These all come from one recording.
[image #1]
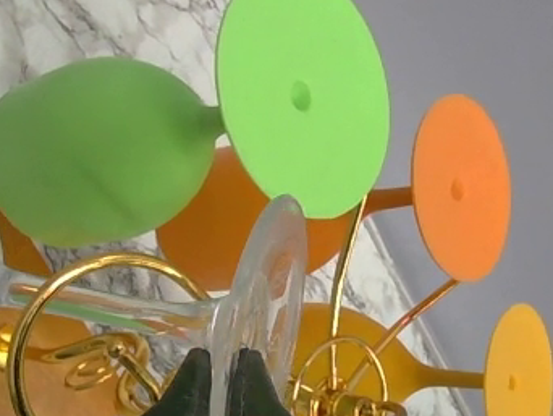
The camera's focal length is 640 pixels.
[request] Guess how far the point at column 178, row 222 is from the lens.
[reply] 13.3 inches.
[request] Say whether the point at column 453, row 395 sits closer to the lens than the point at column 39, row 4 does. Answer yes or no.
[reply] No.
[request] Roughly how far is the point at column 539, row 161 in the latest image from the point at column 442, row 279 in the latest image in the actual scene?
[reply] 9.4 inches.
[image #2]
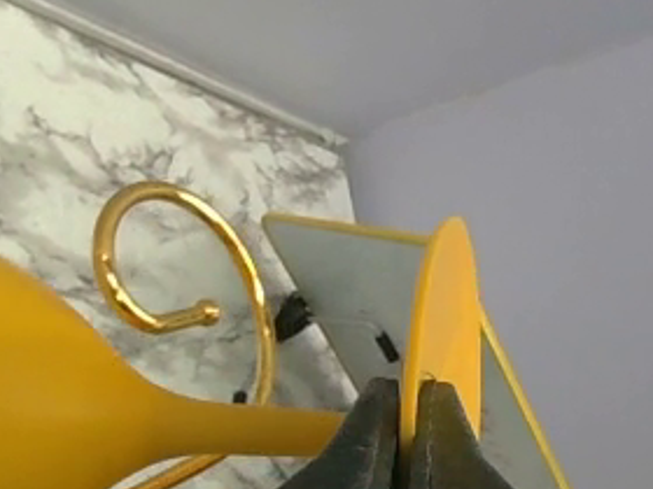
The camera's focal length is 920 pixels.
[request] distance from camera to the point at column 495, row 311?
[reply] 39.3 inches.
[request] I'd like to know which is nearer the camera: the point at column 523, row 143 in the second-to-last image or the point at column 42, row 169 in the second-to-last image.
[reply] The point at column 42, row 169 in the second-to-last image.
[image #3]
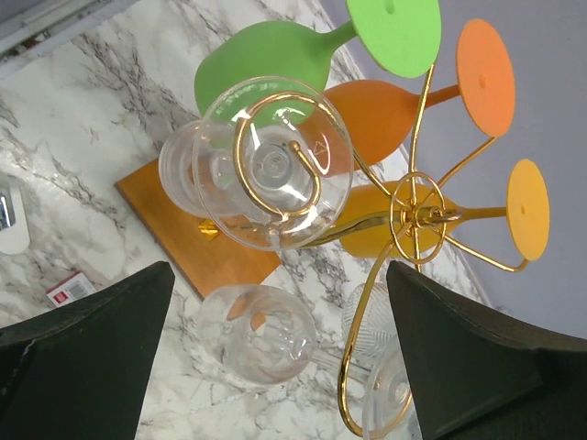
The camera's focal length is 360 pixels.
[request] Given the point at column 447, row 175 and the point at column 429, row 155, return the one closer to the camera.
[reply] The point at column 447, row 175.
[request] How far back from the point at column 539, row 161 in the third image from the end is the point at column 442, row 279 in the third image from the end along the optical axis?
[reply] 7.5 inches.
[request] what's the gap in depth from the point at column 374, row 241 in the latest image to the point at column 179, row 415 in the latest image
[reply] 4.5 inches.
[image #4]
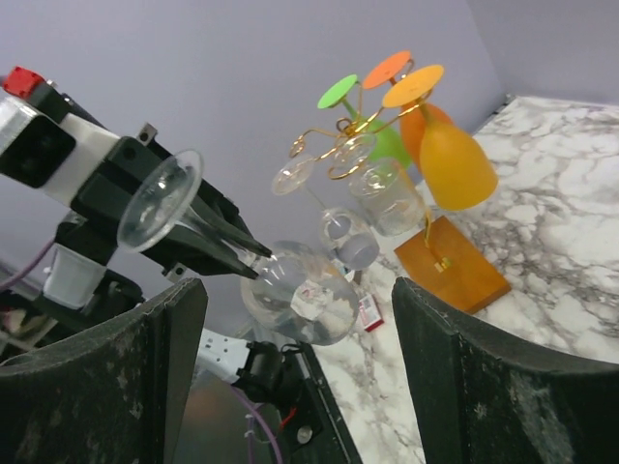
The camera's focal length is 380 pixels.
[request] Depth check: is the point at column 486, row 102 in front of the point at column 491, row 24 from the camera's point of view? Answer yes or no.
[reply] No.
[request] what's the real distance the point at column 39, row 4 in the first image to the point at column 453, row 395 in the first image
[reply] 29.9 inches.
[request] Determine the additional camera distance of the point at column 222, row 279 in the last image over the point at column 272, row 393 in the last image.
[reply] 9.9 inches.
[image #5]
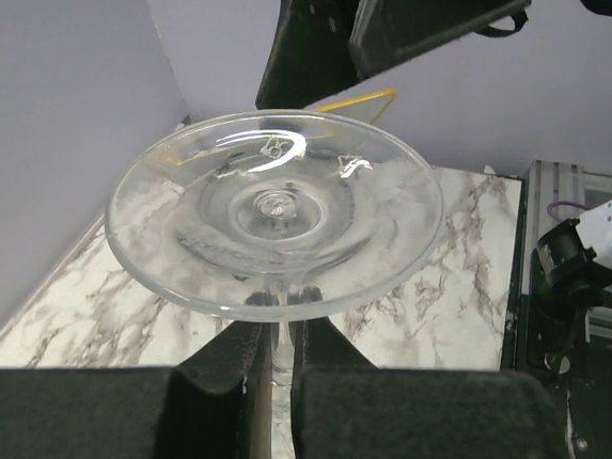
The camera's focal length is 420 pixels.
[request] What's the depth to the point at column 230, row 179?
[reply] 4.2 inches.
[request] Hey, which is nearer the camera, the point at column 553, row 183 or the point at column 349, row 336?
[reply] The point at column 349, row 336.
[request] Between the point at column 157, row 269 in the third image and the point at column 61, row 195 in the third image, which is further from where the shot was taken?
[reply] The point at column 61, row 195 in the third image.
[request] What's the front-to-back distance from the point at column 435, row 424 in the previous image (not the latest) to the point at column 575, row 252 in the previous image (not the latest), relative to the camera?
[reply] 17.9 inches.
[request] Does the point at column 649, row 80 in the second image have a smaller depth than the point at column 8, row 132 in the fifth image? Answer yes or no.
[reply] No.
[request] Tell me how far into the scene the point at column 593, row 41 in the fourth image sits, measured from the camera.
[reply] 24.5 inches.
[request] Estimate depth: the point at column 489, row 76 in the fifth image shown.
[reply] 27.2 inches.
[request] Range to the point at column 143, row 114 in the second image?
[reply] 30.6 inches.
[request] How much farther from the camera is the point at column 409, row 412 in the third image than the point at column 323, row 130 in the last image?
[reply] 2.5 inches.
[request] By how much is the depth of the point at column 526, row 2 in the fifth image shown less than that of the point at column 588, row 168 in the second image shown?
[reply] 31.2 inches.
